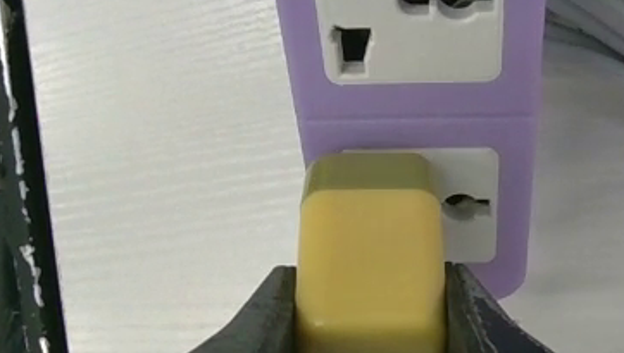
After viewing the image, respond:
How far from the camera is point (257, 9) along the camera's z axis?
0.265 meters

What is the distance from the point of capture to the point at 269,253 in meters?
0.266

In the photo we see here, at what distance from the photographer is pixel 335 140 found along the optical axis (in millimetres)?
148

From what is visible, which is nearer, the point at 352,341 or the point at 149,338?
the point at 352,341

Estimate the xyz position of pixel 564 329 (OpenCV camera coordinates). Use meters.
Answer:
(0.081, 0.049, 0.232)

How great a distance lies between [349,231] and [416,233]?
0.039 feet

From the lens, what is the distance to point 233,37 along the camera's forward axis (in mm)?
269

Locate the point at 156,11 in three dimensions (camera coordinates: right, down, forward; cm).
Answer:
(-5.6, -6.0, 27.9)

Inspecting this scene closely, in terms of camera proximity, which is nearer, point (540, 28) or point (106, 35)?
point (540, 28)

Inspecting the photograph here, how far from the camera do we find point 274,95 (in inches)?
10.40

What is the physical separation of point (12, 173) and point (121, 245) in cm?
5.4

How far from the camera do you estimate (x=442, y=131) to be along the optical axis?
14.3 cm

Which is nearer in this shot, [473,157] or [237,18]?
[473,157]

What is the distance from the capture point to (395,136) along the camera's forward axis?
5.72 inches

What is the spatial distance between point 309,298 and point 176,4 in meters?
0.179

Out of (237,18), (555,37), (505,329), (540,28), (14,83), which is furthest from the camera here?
(14,83)

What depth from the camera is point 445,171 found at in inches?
5.86

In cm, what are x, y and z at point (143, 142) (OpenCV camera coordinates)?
(-6.1, -1.3, 28.2)

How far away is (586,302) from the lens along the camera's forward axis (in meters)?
0.229

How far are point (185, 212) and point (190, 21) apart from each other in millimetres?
69

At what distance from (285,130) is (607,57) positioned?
113mm

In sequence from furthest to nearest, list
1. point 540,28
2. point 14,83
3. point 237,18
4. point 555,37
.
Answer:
1. point 14,83
2. point 237,18
3. point 555,37
4. point 540,28

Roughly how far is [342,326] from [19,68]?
0.730 ft
